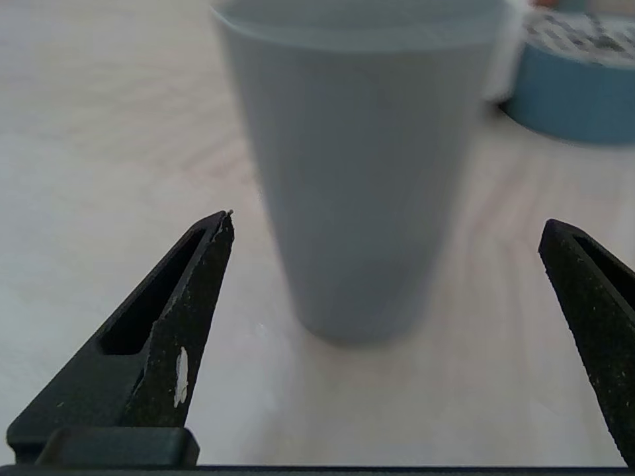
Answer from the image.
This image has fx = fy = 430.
distance camera pixel 79,43
Reply in plain English.
In this image, the depth of pixel 79,43 is roughly 47.8 centimetres.
Need depth of pixel 501,340 from the camera. Reply in plain English.
From the viewpoint of this photo, pixel 501,340 is 15.6 centimetres away.
Does pixel 121,235 appear closer to the camera than pixel 229,324 in this picture? Return a boolean.
false
How much distance lies between pixel 147,153 and pixel 603,168, point to point? Reply in plain English.
A straight line from pixel 147,153 to pixel 603,168 would be 28.2 centimetres long.
